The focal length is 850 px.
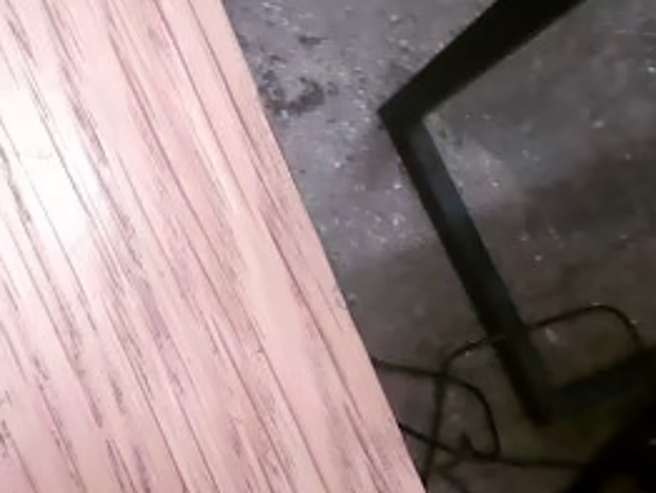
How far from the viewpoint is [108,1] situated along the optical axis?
0.302 ft

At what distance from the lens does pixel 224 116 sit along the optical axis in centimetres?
9.4

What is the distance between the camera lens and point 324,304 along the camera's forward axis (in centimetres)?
9.7

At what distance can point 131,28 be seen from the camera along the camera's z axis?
0.304 feet

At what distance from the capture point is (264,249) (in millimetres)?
95

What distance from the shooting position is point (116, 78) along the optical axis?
92 millimetres

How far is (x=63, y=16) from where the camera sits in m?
0.090
